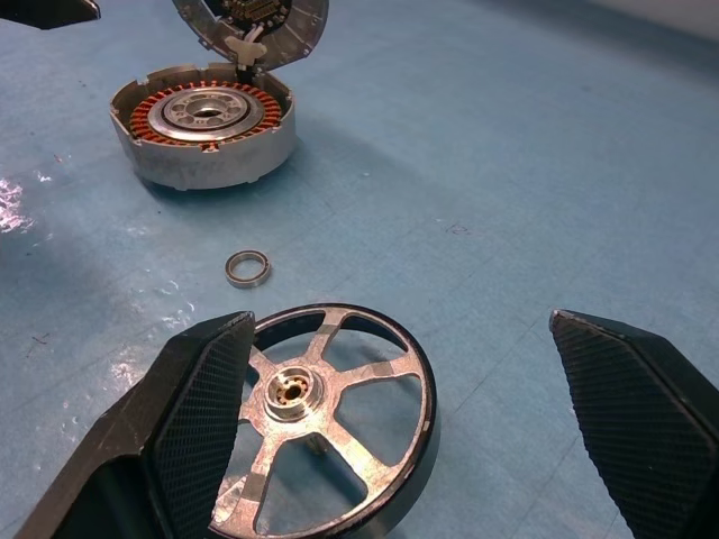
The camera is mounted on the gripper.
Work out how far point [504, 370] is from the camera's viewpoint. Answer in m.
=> 0.183 m
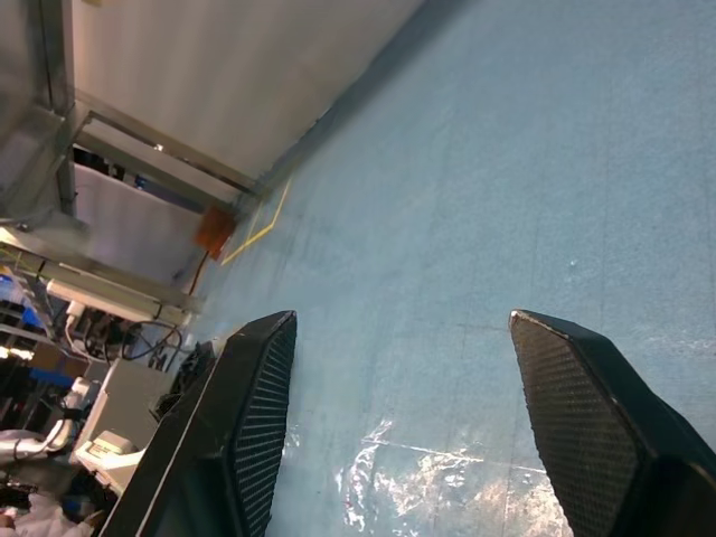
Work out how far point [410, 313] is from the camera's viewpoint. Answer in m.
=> 0.291 m
